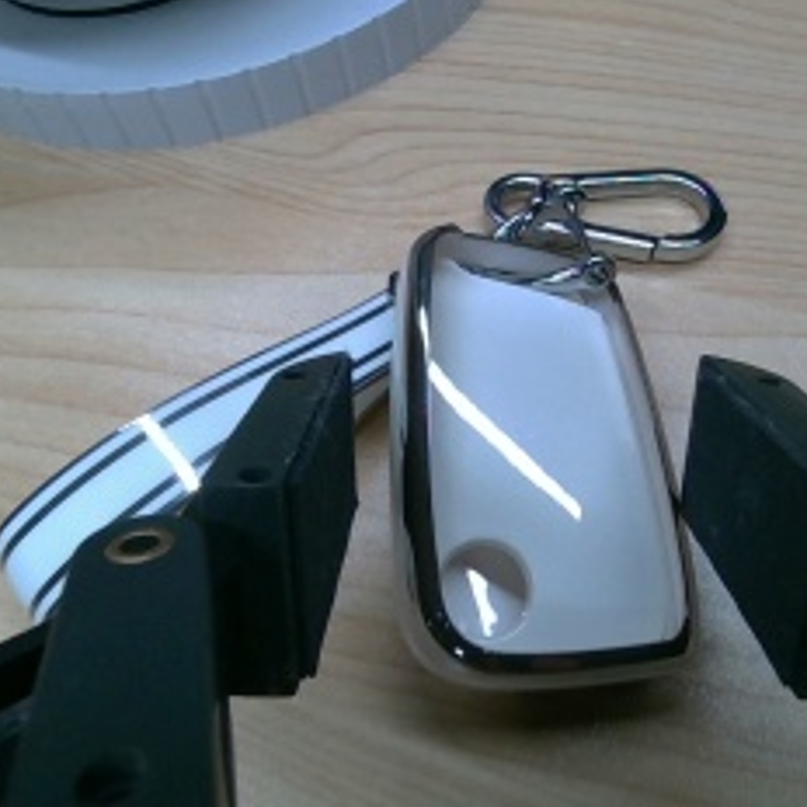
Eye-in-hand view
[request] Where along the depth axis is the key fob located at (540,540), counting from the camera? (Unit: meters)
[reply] 0.100 m
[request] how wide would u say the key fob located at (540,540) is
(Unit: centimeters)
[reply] 3.5 cm
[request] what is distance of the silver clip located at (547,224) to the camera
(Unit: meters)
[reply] 0.142 m
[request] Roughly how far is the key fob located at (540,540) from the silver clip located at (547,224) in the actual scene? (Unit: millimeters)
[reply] 67 mm
